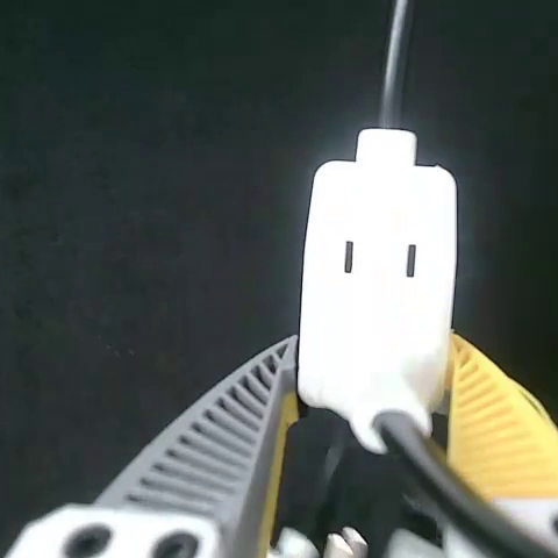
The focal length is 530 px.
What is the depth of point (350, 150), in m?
0.208
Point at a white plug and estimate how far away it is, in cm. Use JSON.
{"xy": [379, 256], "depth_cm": 11.7}
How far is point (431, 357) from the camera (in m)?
0.115
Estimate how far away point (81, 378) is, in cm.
18.6
